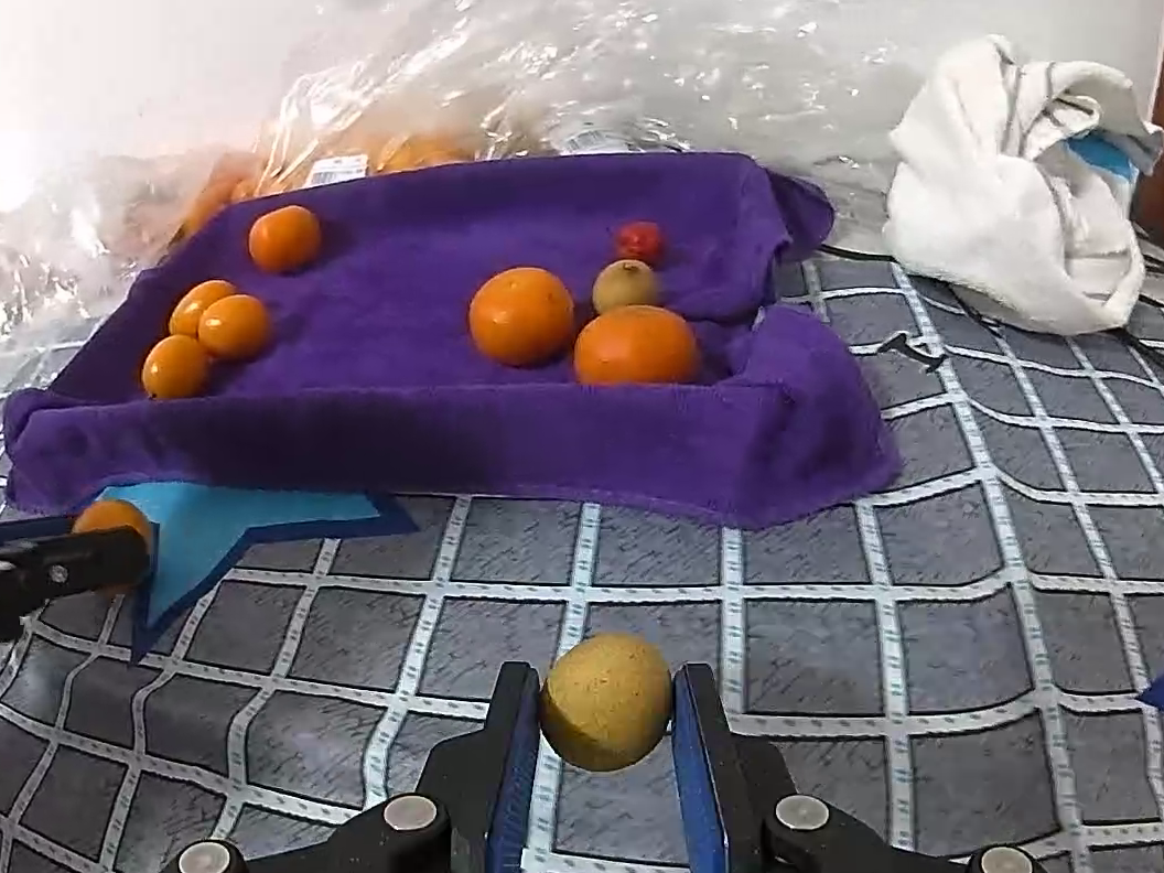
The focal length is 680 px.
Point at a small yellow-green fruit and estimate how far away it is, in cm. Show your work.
Pixel: (606, 693)
Opposite edges: (605, 634), (605, 771)
Span in the image = 771 - 634 = 137 px
Real span: about 2.4 cm
Depth = focal length * real span / span in the image = 680 * 2.4 / 137 = 11.9 cm
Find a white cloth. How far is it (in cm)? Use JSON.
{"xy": [999, 211], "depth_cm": 22.5}
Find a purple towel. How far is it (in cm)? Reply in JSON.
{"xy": [374, 390], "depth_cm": 20.2}
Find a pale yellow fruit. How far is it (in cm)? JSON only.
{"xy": [625, 286], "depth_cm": 25.1}
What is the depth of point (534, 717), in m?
0.106
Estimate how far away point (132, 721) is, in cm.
16.6
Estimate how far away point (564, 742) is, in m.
0.111
